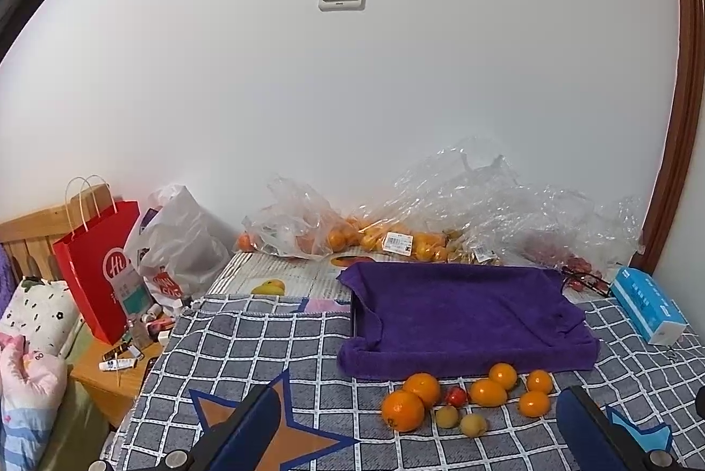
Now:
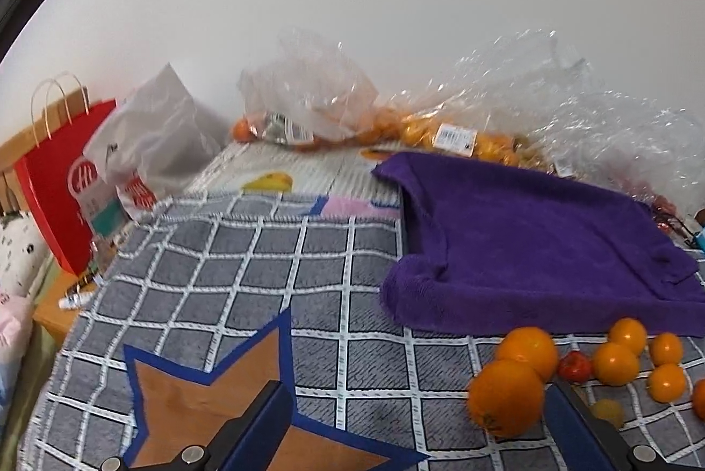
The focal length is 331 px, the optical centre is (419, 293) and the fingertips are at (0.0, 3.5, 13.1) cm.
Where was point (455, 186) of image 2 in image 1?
[392, 285]
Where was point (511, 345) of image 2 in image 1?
[408, 384]
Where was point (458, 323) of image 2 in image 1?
[381, 374]
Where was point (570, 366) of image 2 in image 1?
[450, 395]
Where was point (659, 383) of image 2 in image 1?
[524, 404]
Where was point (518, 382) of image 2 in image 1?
[404, 401]
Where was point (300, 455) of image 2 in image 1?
[294, 438]
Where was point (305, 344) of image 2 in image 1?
[297, 387]
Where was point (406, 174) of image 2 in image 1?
[356, 281]
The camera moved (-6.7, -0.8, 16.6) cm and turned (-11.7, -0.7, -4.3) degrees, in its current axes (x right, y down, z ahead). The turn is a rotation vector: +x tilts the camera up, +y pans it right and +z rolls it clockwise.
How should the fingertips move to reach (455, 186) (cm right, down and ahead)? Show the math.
Match in image 1: (392, 285)
Lens distortion: small
Without the rotation = (392, 285) rotated by (11.7, 0.7, 4.3) degrees = (399, 214)
Shift in x = 399 − 455 = -56 px
Pixels from centre = 399 − 419 = -20 px
Depth = (focal length × move right − pixels from centre × move ahead) ÷ shift = (331 × (-6.7) − (-20) × 16.6) ÷ (-56) = (-2217.7 − (-332)) ÷ (-56) = -1885.7 ÷ (-56) = 33.7 cm
Right of the camera ≈ 3.9 cm
Down from the camera ≈ -11.4 cm
Offset = (right, down, depth) − fingertips = (3.9, -11.4, 33.7) − (0.0, 3.5, 13.1) = (3.9, -14.9, 20.6) cm
Between the fingers? no
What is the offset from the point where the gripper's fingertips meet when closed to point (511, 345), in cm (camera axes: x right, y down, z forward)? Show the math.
Match in image 1: (408, 384)
Lens distortion: small
Without the rotation = (408, 384) rotated by (11.7, 0.7, 4.3) degrees = (408, 313)
Shift in x = 408 − 511 = -103 px
Pixels from centre = 408 − 419 = -11 px
Depth = (focal length × move right − pixels from centre × move ahead) ÷ shift = (331 × (-6.7) − (-11) × 16.6) ÷ (-103) = (-2217.7 − (-182.6)) ÷ (-103) = -2035.1 ÷ (-103) = 19.8 cm
Right of the camera ≈ 5.7 cm
Down from the camera ≈ 3.2 cm
Offset = (right, down, depth) − fingertips = (5.7, 3.2, 19.8) − (0.0, 3.5, 13.1) = (5.7, -0.3, 6.7) cm
Between the fingers? no
